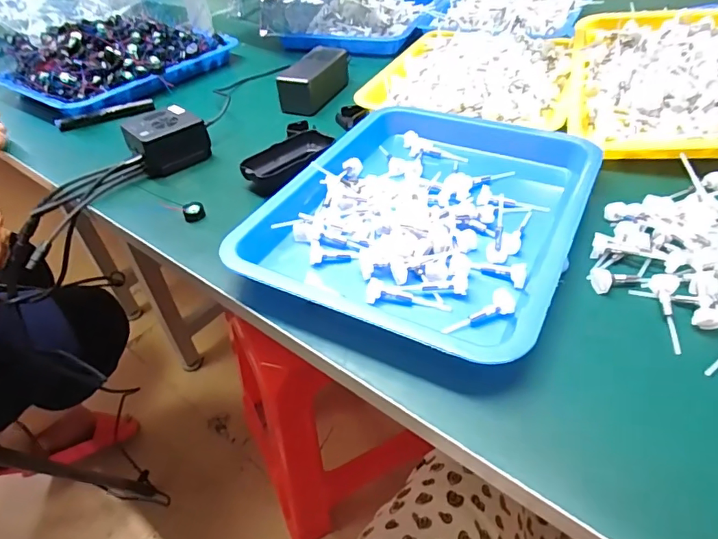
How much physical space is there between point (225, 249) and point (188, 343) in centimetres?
95.1

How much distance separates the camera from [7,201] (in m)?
0.66

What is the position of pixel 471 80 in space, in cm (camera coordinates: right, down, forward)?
(14.3, -23.9, 60.5)

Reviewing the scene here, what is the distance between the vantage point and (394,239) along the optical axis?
0.42 metres

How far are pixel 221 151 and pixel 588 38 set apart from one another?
0.53 meters

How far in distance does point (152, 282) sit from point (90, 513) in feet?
1.69

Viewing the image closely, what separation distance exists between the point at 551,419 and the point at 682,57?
448mm

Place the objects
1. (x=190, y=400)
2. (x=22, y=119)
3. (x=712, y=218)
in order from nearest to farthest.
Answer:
(x=712, y=218) < (x=22, y=119) < (x=190, y=400)

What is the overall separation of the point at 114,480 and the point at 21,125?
69.1cm

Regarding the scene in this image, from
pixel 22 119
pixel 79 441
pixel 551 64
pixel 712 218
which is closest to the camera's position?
pixel 712 218

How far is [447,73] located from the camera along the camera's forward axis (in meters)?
0.63

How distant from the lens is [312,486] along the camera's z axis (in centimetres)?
84.3

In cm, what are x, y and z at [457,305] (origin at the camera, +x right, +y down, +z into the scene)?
(7.7, 2.8, 37.3)

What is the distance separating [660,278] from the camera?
0.37m

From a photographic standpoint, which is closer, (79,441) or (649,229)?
(649,229)

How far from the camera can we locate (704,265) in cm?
37.5

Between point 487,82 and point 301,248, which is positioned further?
point 487,82

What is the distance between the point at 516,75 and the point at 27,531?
4.378 ft

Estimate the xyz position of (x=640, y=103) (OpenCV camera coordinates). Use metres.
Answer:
(0.317, -0.187, 0.537)

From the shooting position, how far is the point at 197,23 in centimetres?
90.6

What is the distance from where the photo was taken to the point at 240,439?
3.758ft

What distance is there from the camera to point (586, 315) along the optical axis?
365mm
